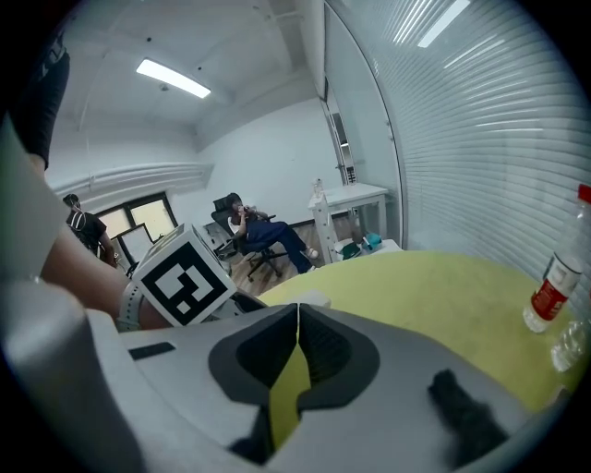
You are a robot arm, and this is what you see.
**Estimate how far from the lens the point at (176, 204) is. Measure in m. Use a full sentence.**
The estimated depth of the point at (176, 204) from the camera is 2.42 m.

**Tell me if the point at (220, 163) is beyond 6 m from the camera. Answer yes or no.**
no

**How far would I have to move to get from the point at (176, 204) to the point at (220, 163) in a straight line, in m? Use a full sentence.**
Taking depth into account, the point at (176, 204) and the point at (220, 163) are 1.36 m apart.

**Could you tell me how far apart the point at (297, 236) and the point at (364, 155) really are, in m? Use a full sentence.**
The direct distance between the point at (297, 236) and the point at (364, 155) works out to 1.14 m.

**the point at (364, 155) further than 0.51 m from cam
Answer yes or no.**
yes

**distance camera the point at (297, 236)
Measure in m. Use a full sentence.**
Looking through the camera, the point at (297, 236) is about 1.66 m away.

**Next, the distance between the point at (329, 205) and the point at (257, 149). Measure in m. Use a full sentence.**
Between the point at (329, 205) and the point at (257, 149), the distance is 2.52 m.

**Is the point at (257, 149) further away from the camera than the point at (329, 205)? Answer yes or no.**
yes

